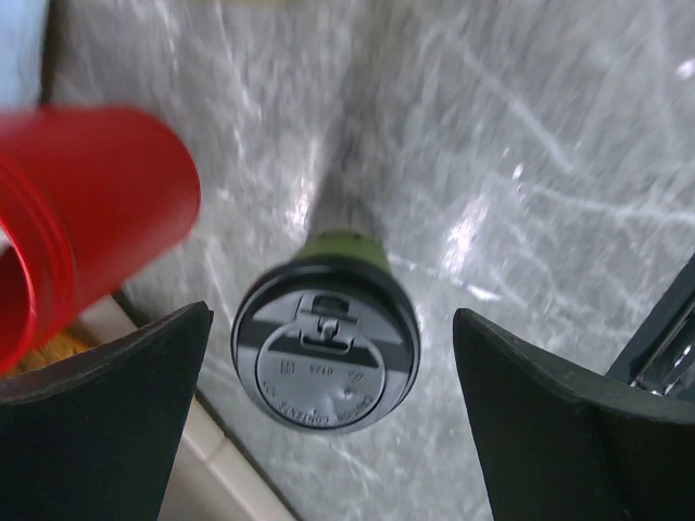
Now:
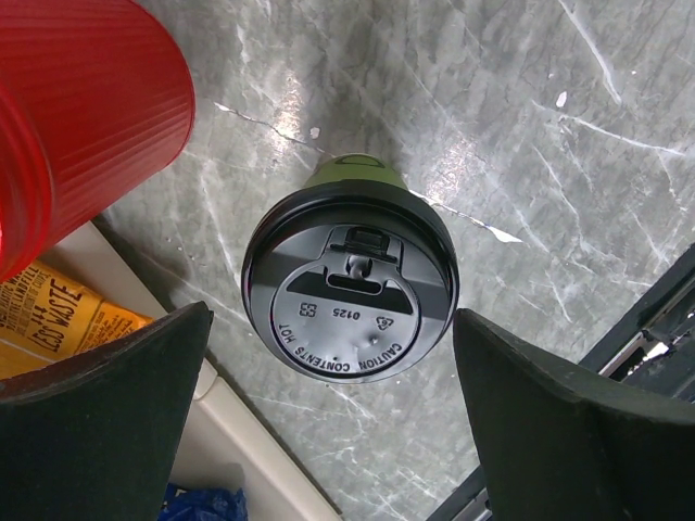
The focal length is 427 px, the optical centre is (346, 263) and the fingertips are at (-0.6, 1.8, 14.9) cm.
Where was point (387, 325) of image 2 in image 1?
[357, 379]
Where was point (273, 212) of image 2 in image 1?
[256, 282]
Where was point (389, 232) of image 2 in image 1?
[349, 298]
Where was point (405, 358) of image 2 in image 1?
[377, 409]
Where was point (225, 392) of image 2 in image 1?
[232, 454]
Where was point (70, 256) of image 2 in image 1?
[92, 328]
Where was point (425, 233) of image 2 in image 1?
[381, 298]
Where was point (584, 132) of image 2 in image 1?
[543, 198]
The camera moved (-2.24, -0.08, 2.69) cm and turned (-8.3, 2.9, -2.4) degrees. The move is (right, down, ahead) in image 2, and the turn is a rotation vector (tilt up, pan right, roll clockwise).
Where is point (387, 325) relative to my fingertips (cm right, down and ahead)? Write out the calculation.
In image 1: (357, 379)
Lens distortion: small
With the camera's turn undone = (357, 379) rotated by (8.3, -2.9, 2.4) degrees = (332, 315)
Disparity in x = 332 - 387 = -55 px
Pixels from centre = 332 - 346 = -14 px
Depth = (focal length * move right - pixels from centre * move ahead) / disparity = (427 * (-2.24) - (-14) * 2.69) / (-55) = (-956.48 - (-37.66)) / (-55) = -918.82 / (-55) = 16.7 cm
Right of the camera = (x - centre x) * depth / focal length = (387 - 346) * 16.7 / 427 = 1.6 cm
Down from the camera = (y - centre y) * depth / focal length = (325 - 263) * 16.7 / 427 = 2.4 cm
From the fingertips = (right, down, depth) - fingertips = (1.6, 2.4, 16.7) - (-0.6, 1.8, 14.9) = (2.2, 0.6, 1.8) cm
Would closing now pinch that exact spot? maybe
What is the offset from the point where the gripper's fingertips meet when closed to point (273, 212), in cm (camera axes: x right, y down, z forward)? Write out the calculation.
In image 1: (256, 282)
Lens distortion: small
With the camera's turn undone = (256, 282) rotated by (8.3, -2.9, 2.4) degrees = (233, 216)
Disparity in x = 233 - 273 = -40 px
Pixels from centre = 233 - 346 = -113 px
Depth = (focal length * move right - pixels from centre * move ahead) / disparity = (427 * (-2.24) - (-113) * 2.69) / (-40) = (-956.48 - (-303.97)) / (-40) = -652.51 / (-40) = 16.3 cm
Right of the camera = (x - centre x) * depth / focal length = (273 - 346) * 16.3 / 427 = -2.8 cm
Down from the camera = (y - centre y) * depth / focal length = (212 - 263) * 16.3 / 427 = -1.9 cm
From the fingertips = (right, down, depth) - fingertips = (-2.8, -1.9, 16.3) - (-0.6, 1.8, 14.9) = (-2.2, -3.7, 1.4) cm
Would closing now pinch that exact spot? no
